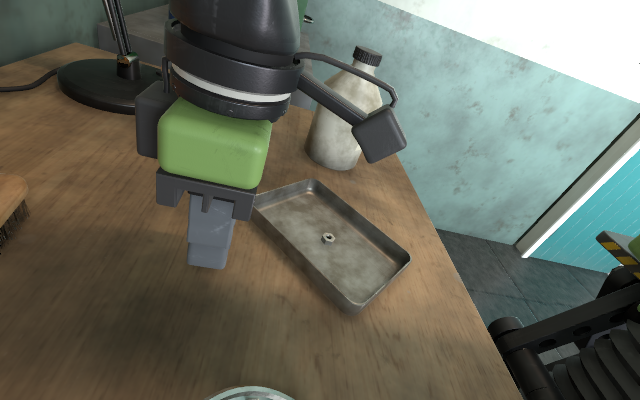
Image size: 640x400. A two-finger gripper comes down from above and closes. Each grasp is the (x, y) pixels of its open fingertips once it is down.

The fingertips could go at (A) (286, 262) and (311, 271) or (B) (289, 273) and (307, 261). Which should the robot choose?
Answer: B

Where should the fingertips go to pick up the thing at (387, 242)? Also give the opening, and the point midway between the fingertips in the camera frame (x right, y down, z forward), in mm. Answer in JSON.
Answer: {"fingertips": [[366, 287], [385, 307]], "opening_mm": 25, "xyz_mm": [53, 93, 291]}

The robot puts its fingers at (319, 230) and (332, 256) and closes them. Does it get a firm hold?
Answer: Yes

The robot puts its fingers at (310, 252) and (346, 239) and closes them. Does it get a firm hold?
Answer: Yes

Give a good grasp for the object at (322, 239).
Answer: [[311, 235], [341, 250]]

